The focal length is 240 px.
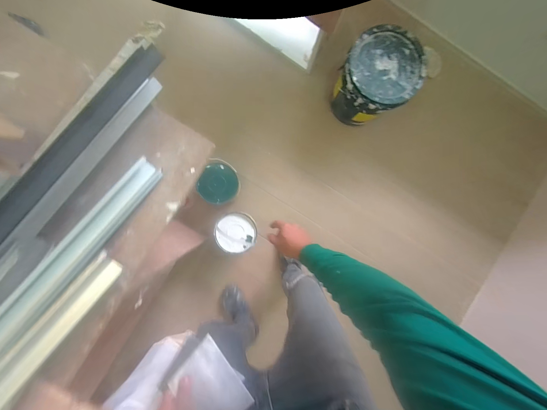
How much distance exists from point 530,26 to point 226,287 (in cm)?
156.5

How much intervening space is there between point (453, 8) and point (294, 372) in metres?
1.541

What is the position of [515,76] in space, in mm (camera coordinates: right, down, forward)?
(1065, -565, 1035)

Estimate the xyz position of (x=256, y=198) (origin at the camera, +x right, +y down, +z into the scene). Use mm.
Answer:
(-85, -33, 1205)

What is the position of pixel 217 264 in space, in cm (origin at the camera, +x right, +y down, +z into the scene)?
(-29.4, 31.2, 122.7)

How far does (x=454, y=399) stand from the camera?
19.7cm

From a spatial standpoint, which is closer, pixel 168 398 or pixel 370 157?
pixel 168 398

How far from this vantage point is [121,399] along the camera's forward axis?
777mm

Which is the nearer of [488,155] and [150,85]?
[150,85]

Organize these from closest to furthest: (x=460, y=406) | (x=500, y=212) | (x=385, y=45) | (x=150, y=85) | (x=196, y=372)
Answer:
(x=460, y=406), (x=150, y=85), (x=196, y=372), (x=385, y=45), (x=500, y=212)

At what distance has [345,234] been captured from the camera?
1.287 meters

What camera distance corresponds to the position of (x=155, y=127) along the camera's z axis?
425 mm

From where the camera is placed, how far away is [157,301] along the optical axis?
1.111 m

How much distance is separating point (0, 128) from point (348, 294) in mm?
583

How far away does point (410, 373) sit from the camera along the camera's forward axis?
0.231 metres

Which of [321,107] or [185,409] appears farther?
[321,107]

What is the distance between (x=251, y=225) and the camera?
95.8cm

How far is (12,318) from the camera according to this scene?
0.328m

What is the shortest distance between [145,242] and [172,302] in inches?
35.05

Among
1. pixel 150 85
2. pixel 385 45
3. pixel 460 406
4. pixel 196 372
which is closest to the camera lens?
pixel 460 406

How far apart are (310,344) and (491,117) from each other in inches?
47.69

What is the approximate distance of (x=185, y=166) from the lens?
0.423 m

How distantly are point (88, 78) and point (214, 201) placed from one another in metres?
0.590
